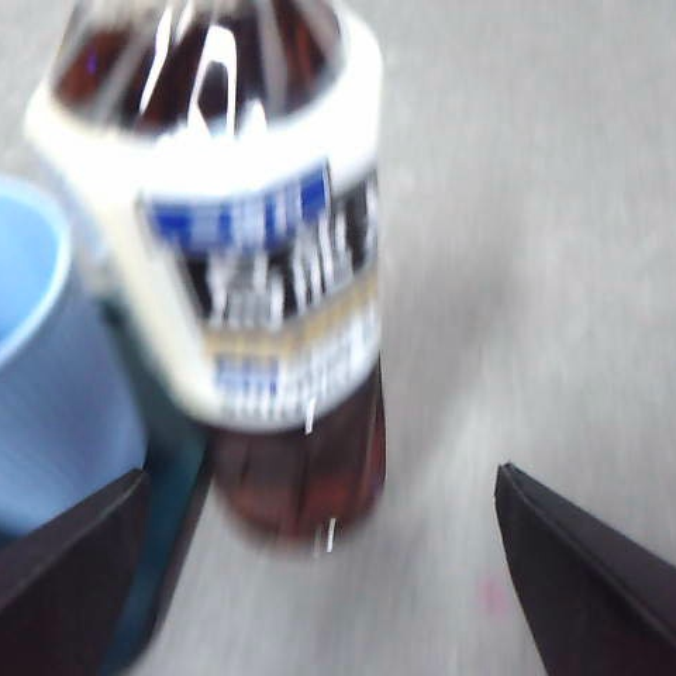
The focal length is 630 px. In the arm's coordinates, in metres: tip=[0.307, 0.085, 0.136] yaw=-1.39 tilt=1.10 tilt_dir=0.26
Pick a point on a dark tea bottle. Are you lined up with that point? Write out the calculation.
Dark tea bottle: at (233, 269)
Going straight down, the gripper lands at: (369, 653)
Error right in the image ≈ -0.011 m
Error up in the image ≈ 0.019 m
Image right, in the arm's axes = (cos(yaw), sin(yaw)) = (cos(-1.39), sin(-1.39)) = (0.180, -0.984)
Image up, in the arm's axes = (-sin(yaw), cos(yaw)) = (0.984, 0.180)
Move = error right · image right + error up · image up = -0.011 · (0.180, -0.984) + 0.019 · (0.984, 0.180) = (0.017, 0.014) m
Goal = tip + move = (0.307, 0.085) + (0.017, 0.014) = (0.324, 0.099) m
Length of the move = √(0.017² + 0.014²) = 0.022 m
Lined up (within 0.02 m)? 0.022 ≥ 0.02, so no
